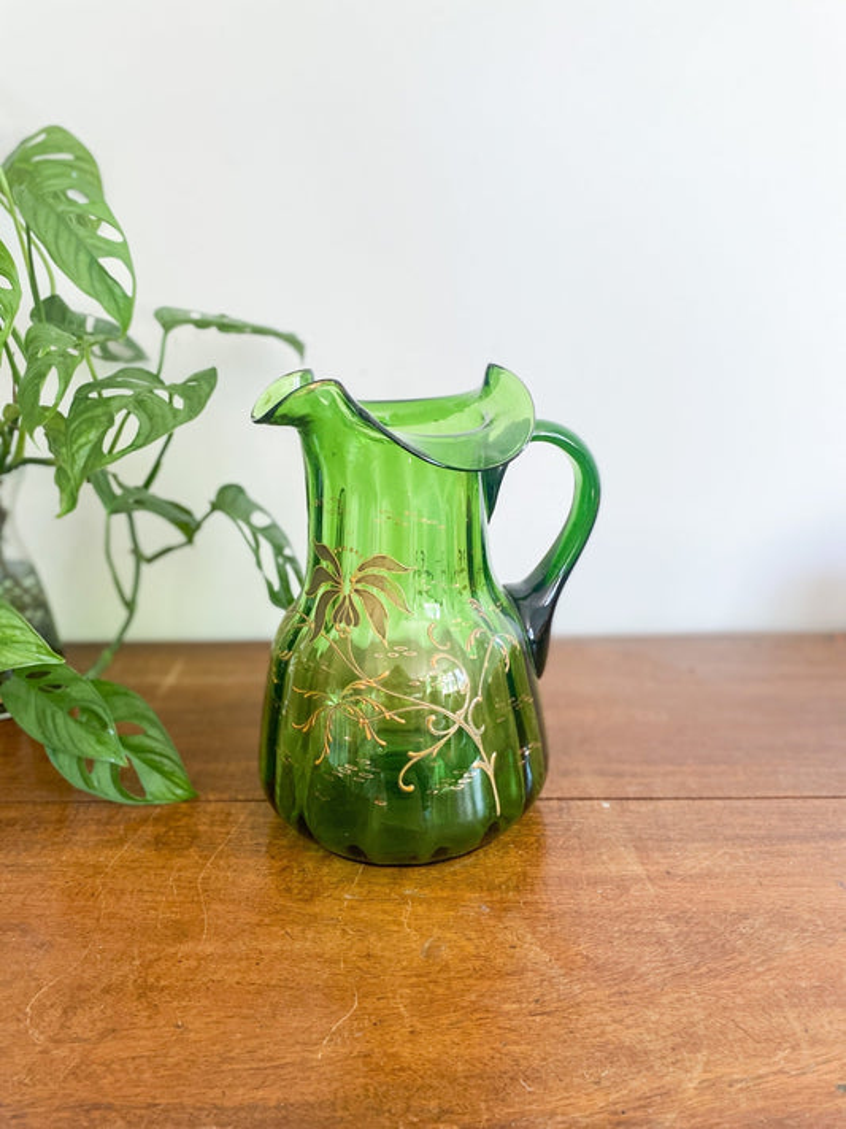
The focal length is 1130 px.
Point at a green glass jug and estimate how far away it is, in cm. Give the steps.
Position in the image: (410, 623)
Edge pixels: (396, 861), (424, 399)
Size in the image = √((424 - 396)² + (861 - 399)²) = 463 px
True size ≈ 20.0 cm
Depth = focal length · true size / size in the image = 1130 · 20.0 / 463 = 48.8 cm
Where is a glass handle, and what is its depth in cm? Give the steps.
Position in the image: (562, 547)
Edge pixels: (537, 670), (578, 439)
Size in the image = √((578 - 537)² + (670 - 439)²) = 235 px
True size ≈ 11.2 cm
Depth = focal length · true size / size in the image = 1130 · 11.2 / 235 = 53.9 cm
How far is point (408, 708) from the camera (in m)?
0.481
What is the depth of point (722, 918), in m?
0.477
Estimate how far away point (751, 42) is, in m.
0.694
